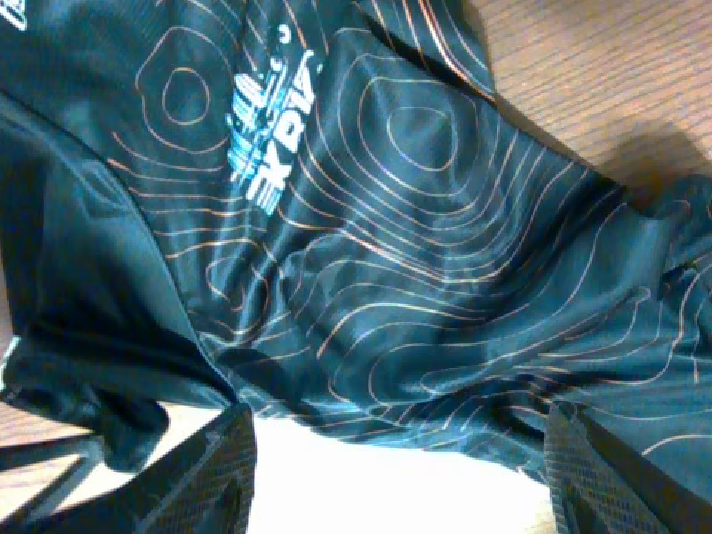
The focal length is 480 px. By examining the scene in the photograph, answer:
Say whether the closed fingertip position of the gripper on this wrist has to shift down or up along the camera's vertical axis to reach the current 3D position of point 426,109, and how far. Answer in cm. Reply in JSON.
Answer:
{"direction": "up", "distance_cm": 10.5}

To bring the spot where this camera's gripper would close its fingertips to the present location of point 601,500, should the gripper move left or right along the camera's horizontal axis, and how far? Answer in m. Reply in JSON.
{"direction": "right", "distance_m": 0.028}

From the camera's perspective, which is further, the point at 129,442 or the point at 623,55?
the point at 129,442

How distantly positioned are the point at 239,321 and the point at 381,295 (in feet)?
0.258

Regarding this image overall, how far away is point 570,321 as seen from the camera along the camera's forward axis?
0.211 metres

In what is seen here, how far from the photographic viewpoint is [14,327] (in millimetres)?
303

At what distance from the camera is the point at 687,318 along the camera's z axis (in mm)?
205

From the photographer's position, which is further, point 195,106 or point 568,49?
point 195,106

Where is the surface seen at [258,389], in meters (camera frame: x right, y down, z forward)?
(-0.052, 0.067, 0.270)

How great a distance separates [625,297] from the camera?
0.659 ft

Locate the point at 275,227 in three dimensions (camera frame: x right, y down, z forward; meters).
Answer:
(-0.040, -0.020, 0.245)

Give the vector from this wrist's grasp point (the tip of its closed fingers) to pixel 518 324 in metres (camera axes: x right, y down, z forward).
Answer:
(0.068, -0.008, 0.126)

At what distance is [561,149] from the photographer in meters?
0.206

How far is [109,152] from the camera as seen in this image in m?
0.252

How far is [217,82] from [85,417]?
0.686 feet

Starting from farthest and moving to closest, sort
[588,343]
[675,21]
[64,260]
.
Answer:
[64,260]
[588,343]
[675,21]

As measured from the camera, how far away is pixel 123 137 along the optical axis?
24.9 cm

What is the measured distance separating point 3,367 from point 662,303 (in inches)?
14.75

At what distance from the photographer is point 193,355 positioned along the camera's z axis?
0.918ft

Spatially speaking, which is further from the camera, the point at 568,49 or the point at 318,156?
the point at 318,156

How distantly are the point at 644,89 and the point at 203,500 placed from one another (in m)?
0.216

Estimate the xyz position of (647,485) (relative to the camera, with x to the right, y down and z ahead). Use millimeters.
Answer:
(38, 29, 59)

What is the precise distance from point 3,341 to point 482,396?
28.9 centimetres

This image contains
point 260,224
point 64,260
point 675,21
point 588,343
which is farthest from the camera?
point 64,260

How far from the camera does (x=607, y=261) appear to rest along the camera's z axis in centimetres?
19.7

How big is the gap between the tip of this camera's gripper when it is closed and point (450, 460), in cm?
19.6

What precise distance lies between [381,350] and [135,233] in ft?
0.473
